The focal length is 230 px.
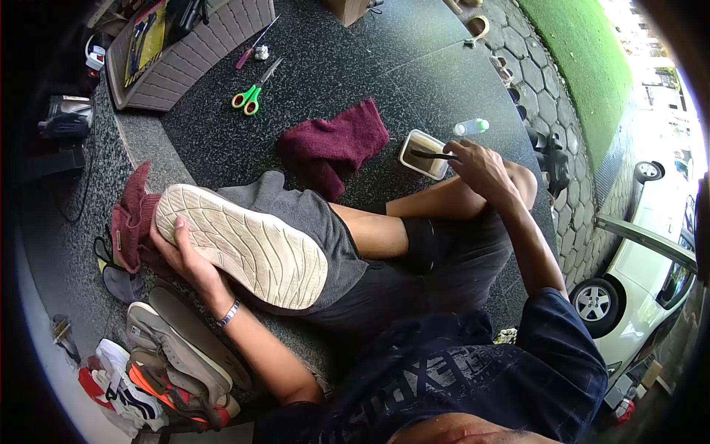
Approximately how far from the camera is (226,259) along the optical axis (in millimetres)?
254

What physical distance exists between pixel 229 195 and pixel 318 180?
0.189 meters

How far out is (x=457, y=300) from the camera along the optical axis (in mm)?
397

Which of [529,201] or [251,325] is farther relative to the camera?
[529,201]

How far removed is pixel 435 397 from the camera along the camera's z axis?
17.3 cm

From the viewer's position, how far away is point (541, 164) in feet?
2.589

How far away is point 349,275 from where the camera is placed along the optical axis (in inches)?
14.42

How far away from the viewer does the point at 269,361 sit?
11.64 inches

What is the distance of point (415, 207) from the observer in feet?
1.431

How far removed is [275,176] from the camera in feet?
1.128

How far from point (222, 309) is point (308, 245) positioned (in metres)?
0.156

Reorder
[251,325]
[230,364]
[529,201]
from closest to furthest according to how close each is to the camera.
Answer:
[251,325] → [230,364] → [529,201]

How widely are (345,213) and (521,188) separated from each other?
1.223 feet

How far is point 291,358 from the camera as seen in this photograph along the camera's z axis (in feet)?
1.098

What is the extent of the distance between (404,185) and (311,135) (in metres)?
0.232

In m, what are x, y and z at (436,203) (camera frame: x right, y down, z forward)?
(0.140, -0.049, 0.424)

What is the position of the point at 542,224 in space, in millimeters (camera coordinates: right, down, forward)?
(825, -17, 816)

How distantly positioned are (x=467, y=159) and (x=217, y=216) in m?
0.389

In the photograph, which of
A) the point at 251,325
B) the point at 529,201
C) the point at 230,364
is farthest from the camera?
the point at 529,201

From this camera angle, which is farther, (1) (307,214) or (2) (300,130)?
(2) (300,130)

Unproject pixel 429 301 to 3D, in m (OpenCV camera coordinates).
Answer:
(0.123, 0.137, 0.401)

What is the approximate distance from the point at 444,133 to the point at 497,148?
0.758 feet
